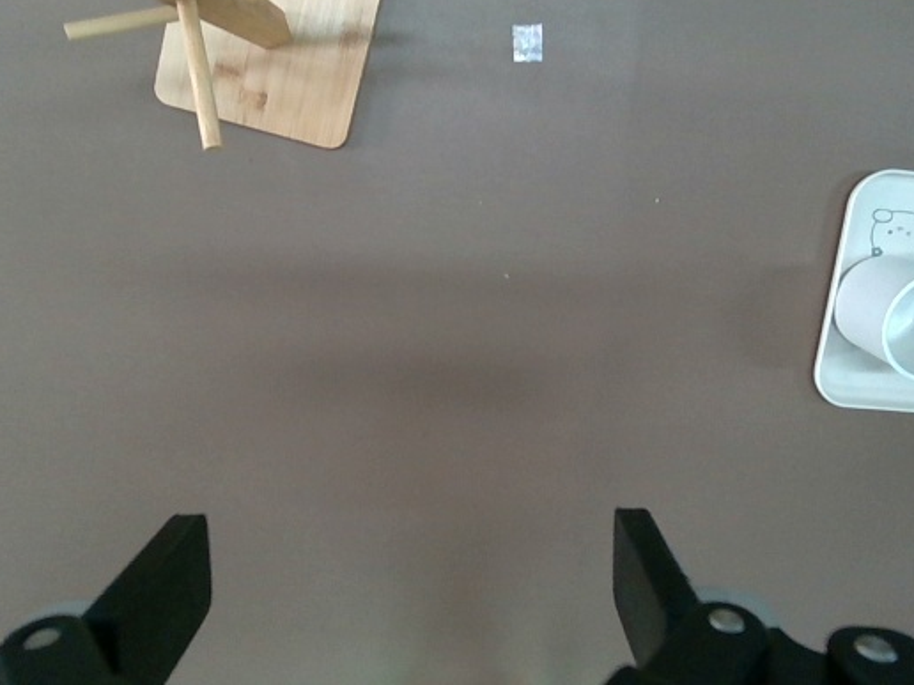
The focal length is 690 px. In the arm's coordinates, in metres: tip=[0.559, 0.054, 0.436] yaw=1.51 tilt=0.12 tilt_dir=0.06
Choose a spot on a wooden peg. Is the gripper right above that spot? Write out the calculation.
Wooden peg: pixel (188, 4)
Going straight down, the gripper lands at: (440, 236)
Error right in the image ≈ -0.122 m
Error up in the image ≈ 0.157 m
Image right, in the arm's axes = (cos(yaw), sin(yaw)) = (cos(1.51), sin(1.51)) = (0.061, 0.998)
Image up, in the arm's axes = (-sin(yaw), cos(yaw)) = (-0.998, 0.061)
Move = error right * image right + error up * image up = -0.122 * (0.061, 0.998) + 0.157 * (-0.998, 0.061) = (-0.164, -0.112) m
New position = tip + move = (0.559, 0.054) + (-0.164, -0.112) = (0.395, -0.058) m
Length of the move = sqrt((-0.164)^2 + (-0.112)^2) = 0.199 m
Lined up (within 0.02 m)? 0.199 >= 0.02, so no
